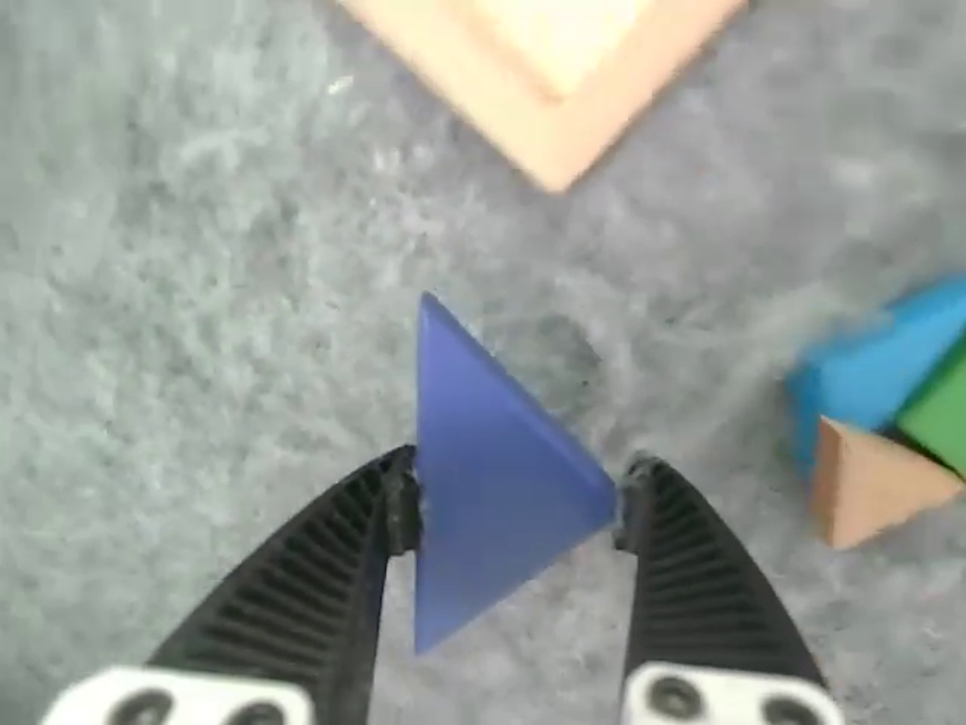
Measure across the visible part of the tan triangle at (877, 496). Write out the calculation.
Physical span ≈ 2.2 cm
Edge pixels: (861, 543), (896, 443)
Span in pixels = √((896 - 861)² + (543 - 443)²) = 106 px
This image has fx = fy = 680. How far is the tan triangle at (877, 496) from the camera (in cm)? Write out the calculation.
Distance = focal length × physical span / span in pixels = 680 × 2.2 / 106 = 14.1 cm
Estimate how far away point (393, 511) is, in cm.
11.2
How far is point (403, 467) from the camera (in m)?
0.120
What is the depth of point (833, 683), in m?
0.173
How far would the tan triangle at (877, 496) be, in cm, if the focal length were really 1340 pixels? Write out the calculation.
Distance = focal length × physical span / span in pixels = 1340 × 2.2 / 106 = 27.8 cm
